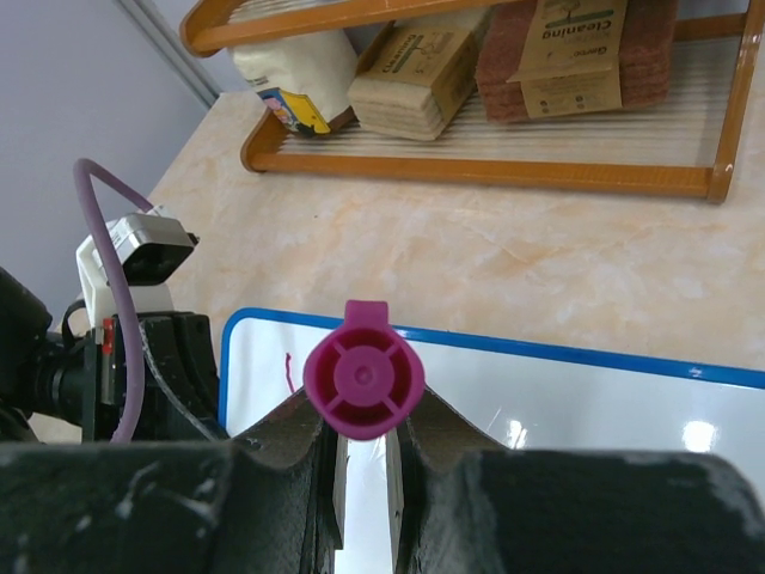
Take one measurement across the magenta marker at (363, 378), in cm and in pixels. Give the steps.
Actual size ≈ 1.7 cm
Opposite edges: (335, 330), (393, 428)
Apparent size = √((393 - 335)² + (428 - 330)²) = 114 px
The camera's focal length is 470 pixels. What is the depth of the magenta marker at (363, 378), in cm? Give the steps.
Depth = focal length × actual size / apparent size = 470 × 1.7 / 114 = 7.0 cm
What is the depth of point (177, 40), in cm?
71.0
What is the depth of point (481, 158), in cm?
43.4
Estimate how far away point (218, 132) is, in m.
0.701
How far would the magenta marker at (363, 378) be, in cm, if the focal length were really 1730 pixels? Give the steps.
Depth = focal length × actual size / apparent size = 1730 × 1.7 / 114 = 25.8 cm
